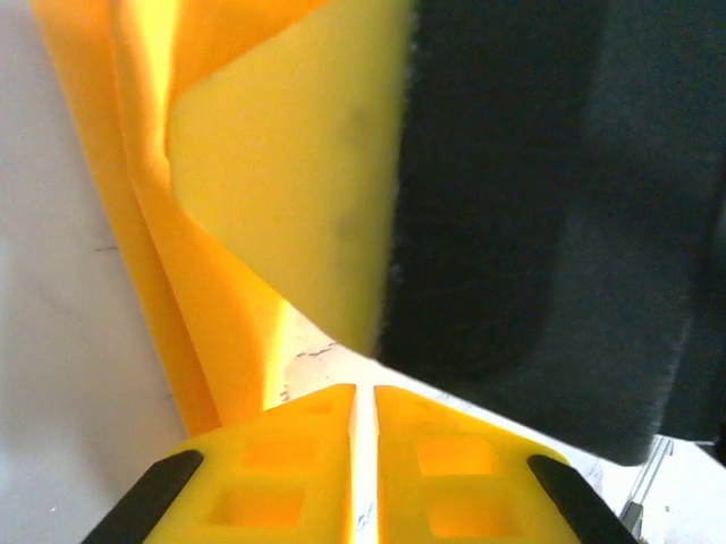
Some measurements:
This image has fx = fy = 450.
**Question:** I'd like to know which is nearer the camera: the surface at x=467, y=345 or the surface at x=484, y=448.
(a) the surface at x=467, y=345
(b) the surface at x=484, y=448
**Answer:** a

**Question:** I'd like to know which is nearer the camera: the surface at x=686, y=408 or the surface at x=163, y=354.
(a) the surface at x=163, y=354
(b) the surface at x=686, y=408
**Answer:** b

**Question:** Estimate how far from the lens the surface at x=94, y=105 is.
(a) 0.066 meters
(b) 0.035 meters
**Answer:** a

**Question:** What's the camera depth reading for the surface at x=145, y=185?
(a) 0.017 meters
(b) 0.035 meters
(c) 0.070 meters
**Answer:** c

**Question:** What's the distance from my viewpoint to the surface at x=90, y=468?
(a) 0.041 meters
(b) 0.071 meters
(c) 0.124 meters
(d) 0.024 meters
**Answer:** b

**Question:** How far is the surface at x=686, y=408 away from the surface at x=90, y=468?
(a) 0.086 meters
(b) 0.022 meters
(c) 0.011 meters
(d) 0.043 meters
**Answer:** a

**Question:** how far is it the surface at x=467, y=345 to the surface at x=484, y=448
(a) 0.004 meters
(b) 0.033 meters
(c) 0.008 meters
(d) 0.016 meters
**Answer:** b

